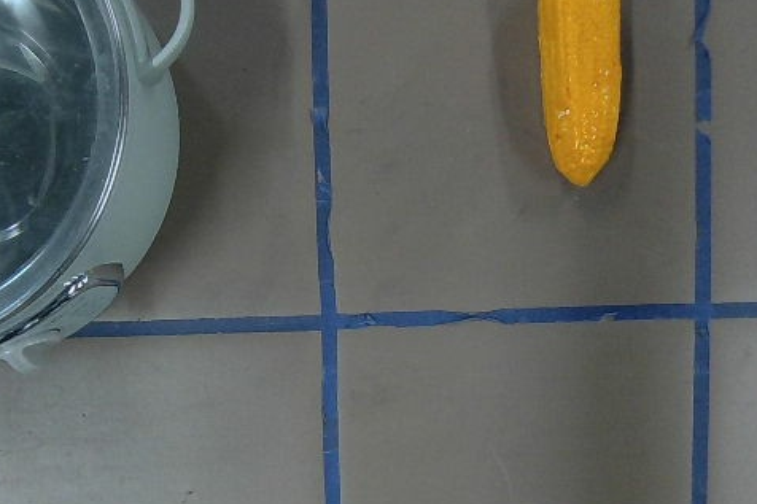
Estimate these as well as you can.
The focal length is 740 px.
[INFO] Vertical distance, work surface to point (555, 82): 29 mm
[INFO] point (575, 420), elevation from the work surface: 0 mm
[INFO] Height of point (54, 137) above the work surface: 96 mm
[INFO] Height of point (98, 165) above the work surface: 133 mm
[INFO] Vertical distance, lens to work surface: 469 mm
